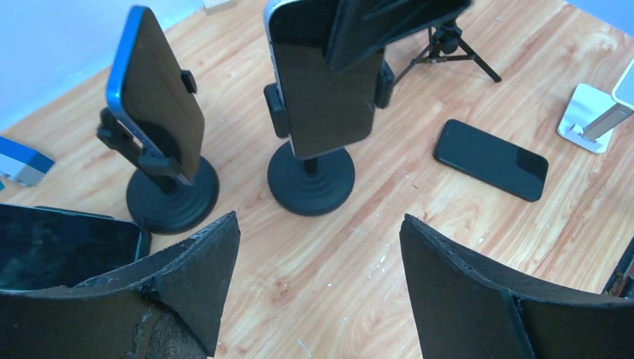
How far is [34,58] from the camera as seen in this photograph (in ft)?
1.409

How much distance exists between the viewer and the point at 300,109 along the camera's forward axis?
224 mm

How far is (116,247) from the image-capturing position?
0.314 meters

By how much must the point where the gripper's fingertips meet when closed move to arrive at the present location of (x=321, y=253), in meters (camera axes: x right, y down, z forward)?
(0.000, 0.068, 0.238)

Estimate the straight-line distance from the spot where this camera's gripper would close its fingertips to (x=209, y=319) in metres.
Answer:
0.062

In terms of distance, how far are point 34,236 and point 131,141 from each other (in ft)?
0.387

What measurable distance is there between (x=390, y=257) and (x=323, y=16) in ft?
0.960

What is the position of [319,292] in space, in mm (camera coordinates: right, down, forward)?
(-4, 125, 370)

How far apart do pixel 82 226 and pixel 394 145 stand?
369 millimetres

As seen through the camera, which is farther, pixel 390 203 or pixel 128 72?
pixel 390 203

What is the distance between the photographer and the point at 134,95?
179 mm

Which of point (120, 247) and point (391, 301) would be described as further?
point (391, 301)

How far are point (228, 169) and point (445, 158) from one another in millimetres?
290

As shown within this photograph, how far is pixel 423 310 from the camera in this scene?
116 millimetres

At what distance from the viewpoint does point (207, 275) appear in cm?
10.6

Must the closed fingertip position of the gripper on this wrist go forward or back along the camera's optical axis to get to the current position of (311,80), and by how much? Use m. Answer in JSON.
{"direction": "forward", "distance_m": 0.055}

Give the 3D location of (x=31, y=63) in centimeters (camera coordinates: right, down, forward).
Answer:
(-39.1, -16.0, 42.9)

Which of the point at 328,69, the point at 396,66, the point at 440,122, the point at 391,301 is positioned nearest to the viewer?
the point at 328,69

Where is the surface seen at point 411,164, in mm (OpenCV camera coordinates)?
(120, -24, 437)

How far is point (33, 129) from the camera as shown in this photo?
1.460 feet

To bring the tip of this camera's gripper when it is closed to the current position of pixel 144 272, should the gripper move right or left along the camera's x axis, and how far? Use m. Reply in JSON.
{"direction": "left", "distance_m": 0.044}

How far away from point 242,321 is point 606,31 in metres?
0.729

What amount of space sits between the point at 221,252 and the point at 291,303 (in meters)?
0.267

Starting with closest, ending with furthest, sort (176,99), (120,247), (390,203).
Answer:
(176,99)
(120,247)
(390,203)

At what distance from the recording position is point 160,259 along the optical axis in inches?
3.58

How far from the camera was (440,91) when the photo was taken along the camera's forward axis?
48.7cm

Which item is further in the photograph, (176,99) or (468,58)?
(468,58)
